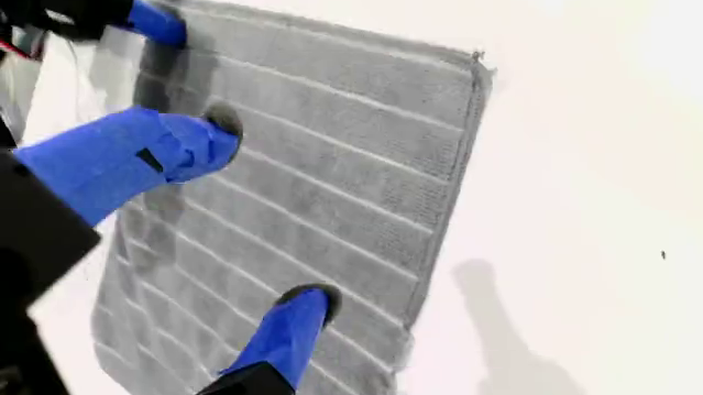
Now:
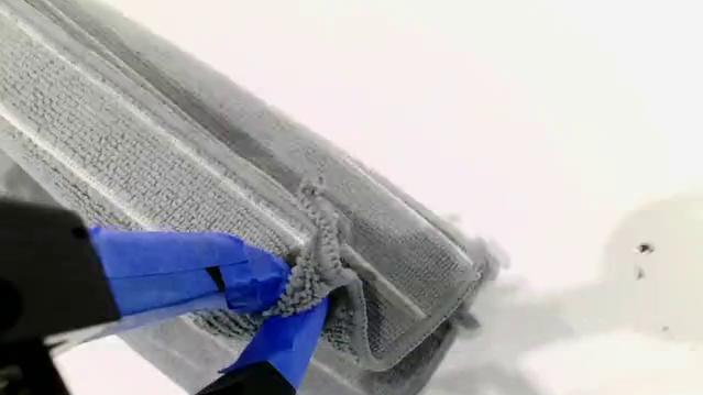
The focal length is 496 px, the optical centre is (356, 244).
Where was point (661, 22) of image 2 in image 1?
[653, 302]
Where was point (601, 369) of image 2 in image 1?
out of view
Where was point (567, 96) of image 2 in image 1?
[581, 341]
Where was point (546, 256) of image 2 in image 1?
out of view
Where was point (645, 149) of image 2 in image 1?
out of view
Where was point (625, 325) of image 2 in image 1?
out of view
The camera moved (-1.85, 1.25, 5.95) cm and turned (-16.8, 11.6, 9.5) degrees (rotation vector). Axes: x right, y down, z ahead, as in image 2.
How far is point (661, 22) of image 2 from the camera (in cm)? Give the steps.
In image 1: (653, 302)
Lens distortion: small
Without the rotation = (653, 302) rotated by (16.8, -11.6, -9.5) degrees = (528, 118)
Parallax in x = 528 − 661 = -133 px
Pixels from centre = 528 − 356 = 172 px
Depth = (focal length × move right − pixels from centre × move ahead) ÷ parallax = (496 × (-1.85) − 172 × 5.95) ÷ (-133) = (-917.6 − 1023.4) ÷ (-133) = -1941 ÷ (-133) = 14.6 cm
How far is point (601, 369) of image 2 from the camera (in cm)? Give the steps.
In image 1: out of view, so can't triangulate
Depth ≈ 18.4 cm
